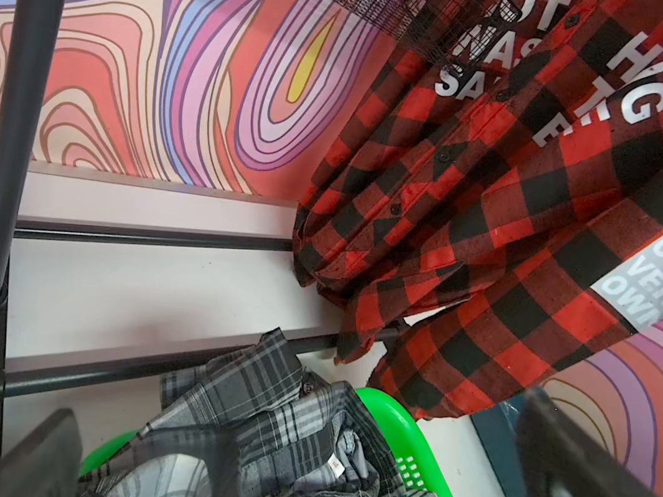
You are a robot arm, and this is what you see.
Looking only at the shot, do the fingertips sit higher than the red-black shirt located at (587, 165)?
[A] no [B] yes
[A]
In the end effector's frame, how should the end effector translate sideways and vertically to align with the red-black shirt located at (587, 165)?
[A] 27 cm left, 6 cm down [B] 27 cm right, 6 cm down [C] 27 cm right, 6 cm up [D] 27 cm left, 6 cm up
[B]
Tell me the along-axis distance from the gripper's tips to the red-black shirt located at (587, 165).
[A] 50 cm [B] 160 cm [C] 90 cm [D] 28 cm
[D]
